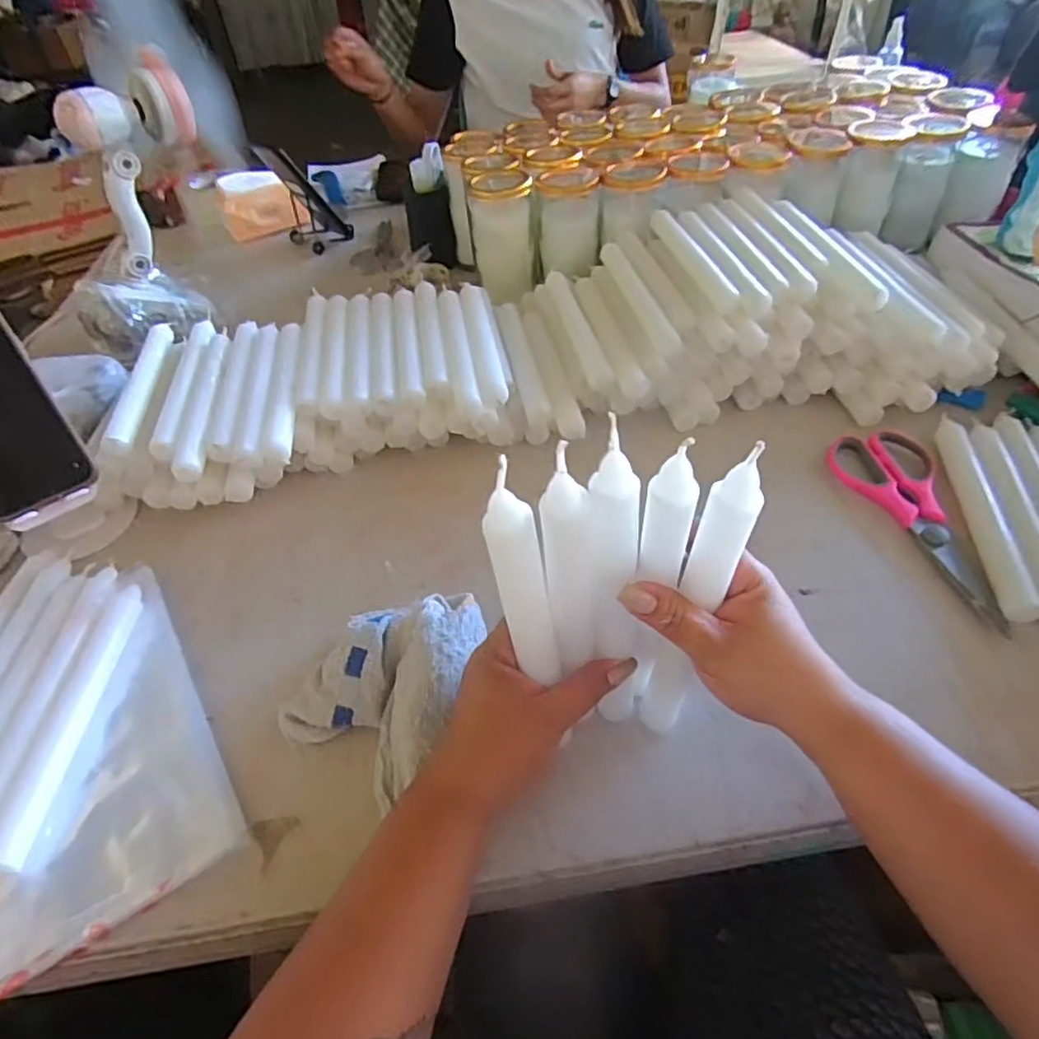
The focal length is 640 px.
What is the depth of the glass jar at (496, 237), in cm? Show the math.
Opposite edges: (499, 170), (503, 304)
Physical size ~ 15.3 cm
Size in the image = sqrt((503 - 499)**2 + (304 - 170)**2) = 134 px
Distance from the camera = focal length * physical size / size in the image = 640 * 15.3 / 134 = 73.1 cm
